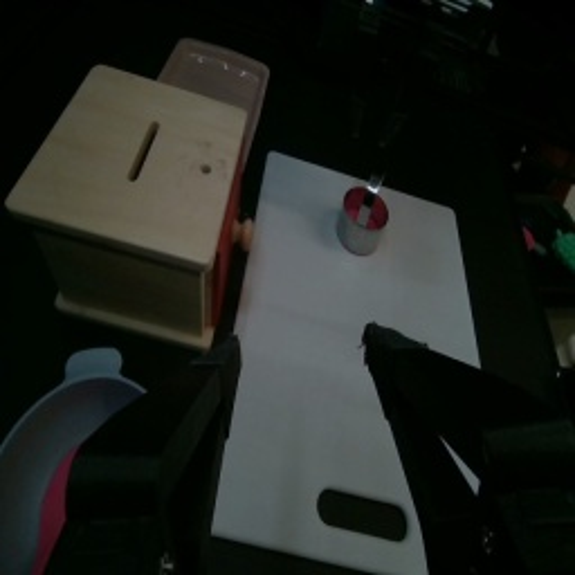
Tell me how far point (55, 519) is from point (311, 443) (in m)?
0.205

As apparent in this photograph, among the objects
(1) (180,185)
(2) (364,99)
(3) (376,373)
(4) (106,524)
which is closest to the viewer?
(4) (106,524)

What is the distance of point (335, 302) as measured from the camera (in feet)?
1.307

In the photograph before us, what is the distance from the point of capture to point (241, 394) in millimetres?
332

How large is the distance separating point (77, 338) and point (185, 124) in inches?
7.22

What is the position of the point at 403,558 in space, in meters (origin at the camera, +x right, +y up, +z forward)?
(0.096, -0.169, 0.294)

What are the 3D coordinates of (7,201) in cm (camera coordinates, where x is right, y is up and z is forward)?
(-20.4, 5.0, 25.1)

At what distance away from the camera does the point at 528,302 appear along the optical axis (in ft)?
1.517

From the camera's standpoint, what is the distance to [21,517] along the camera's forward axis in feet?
0.795

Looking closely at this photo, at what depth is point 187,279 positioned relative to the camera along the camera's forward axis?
0.978 feet

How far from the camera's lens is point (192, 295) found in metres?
0.314

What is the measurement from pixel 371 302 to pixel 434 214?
0.171 m

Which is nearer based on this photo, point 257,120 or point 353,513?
point 353,513

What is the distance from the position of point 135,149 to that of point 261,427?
213 millimetres

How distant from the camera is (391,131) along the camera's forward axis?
0.569 m

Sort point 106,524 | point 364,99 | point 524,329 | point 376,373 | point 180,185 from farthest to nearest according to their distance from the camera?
point 364,99
point 524,329
point 180,185
point 376,373
point 106,524

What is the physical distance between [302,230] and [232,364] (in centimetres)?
31.4

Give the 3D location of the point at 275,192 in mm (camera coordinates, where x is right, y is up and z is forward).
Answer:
(-19, 98, 458)

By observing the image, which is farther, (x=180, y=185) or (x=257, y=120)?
(x=257, y=120)

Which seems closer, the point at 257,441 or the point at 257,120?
the point at 257,441

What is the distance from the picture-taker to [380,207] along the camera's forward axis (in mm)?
443

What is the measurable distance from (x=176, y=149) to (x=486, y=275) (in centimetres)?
40.6

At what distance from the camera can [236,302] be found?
0.379 metres
